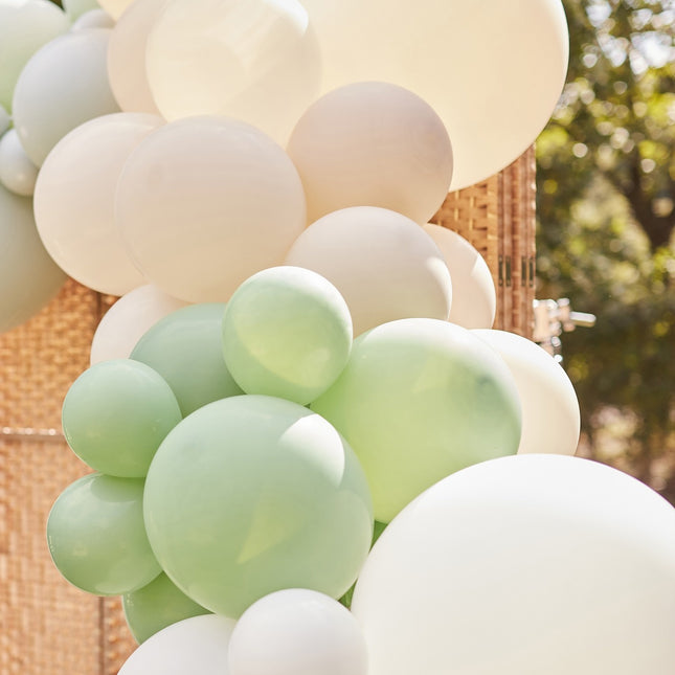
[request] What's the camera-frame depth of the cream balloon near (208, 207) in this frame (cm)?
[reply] 150.4
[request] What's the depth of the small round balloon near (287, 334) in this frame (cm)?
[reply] 133.1
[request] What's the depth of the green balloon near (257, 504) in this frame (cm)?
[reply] 128.0
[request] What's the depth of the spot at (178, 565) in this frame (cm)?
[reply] 130.8
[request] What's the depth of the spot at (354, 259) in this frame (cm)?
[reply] 149.1
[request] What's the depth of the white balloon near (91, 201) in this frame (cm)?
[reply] 171.0
